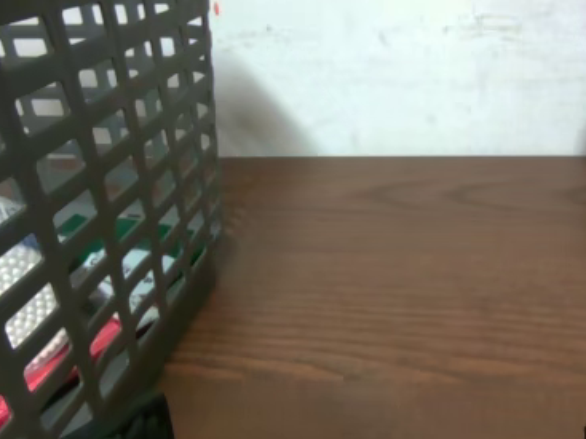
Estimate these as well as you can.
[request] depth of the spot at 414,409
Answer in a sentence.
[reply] The z-distance from the camera to the spot at 414,409 is 29.2 cm.
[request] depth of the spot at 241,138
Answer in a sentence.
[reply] The z-distance from the camera to the spot at 241,138 is 64.4 cm.
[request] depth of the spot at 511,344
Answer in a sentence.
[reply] The z-distance from the camera to the spot at 511,344 is 32.6 cm.
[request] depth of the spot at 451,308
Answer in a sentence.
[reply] The z-distance from the camera to the spot at 451,308 is 36.4 cm.
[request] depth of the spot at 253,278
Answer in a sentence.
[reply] The z-distance from the camera to the spot at 253,278 is 42.7 cm.
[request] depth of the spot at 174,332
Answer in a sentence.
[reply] The z-distance from the camera to the spot at 174,332 is 35.8 cm.
